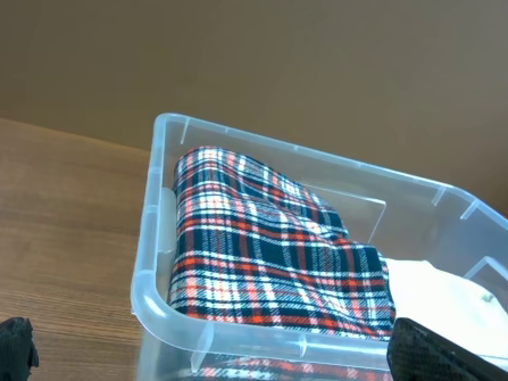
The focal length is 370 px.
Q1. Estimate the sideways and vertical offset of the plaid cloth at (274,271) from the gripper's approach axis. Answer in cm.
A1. Shift 4 centimetres to the right and 8 centimetres down.

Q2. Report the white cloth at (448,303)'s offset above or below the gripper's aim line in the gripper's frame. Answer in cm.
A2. Move 16 centimetres down.

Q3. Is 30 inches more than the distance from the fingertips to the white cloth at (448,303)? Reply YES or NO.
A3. YES

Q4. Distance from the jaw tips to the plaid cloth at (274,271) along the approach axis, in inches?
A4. 5 inches or so.

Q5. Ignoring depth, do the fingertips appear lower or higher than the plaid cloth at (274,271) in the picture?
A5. The fingertips are lower in the picture.

